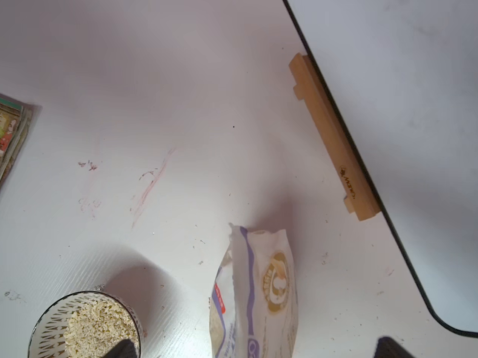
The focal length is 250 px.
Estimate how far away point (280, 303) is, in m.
0.18
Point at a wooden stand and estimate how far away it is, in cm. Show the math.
Pixel: (360, 201)
Endpoints: (293, 58), (368, 218)
Apparent size = √((368 - 293)² + (218 - 58)²) = 177 px
Real size ≈ 18.5 cm
Depth = focal length × real size / apparent size = 250 × 18.5 / 177 = 26.1 cm
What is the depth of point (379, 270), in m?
0.32
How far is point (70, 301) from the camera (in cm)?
28.4
